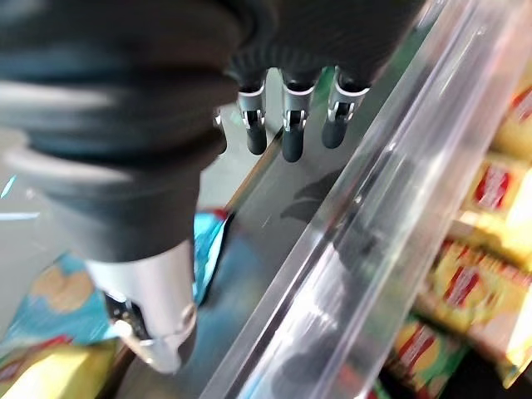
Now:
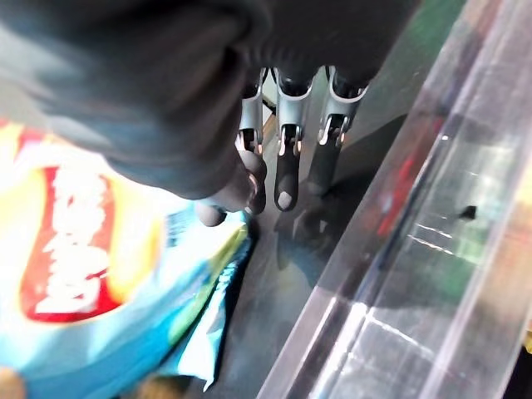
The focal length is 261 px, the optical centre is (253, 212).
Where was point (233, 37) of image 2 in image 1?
on the gripper
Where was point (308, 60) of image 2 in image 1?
on the gripper
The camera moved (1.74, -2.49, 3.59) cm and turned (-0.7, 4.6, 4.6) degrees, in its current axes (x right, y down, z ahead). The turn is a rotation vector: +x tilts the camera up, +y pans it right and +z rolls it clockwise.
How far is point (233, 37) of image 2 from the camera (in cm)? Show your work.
Same point in image 1: it moves with the camera, so can't triangulate
Depth ≈ 5.3 cm
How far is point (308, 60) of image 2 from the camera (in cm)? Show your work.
Same point in image 1: it moves with the camera, so can't triangulate
Depth ≈ 7.1 cm
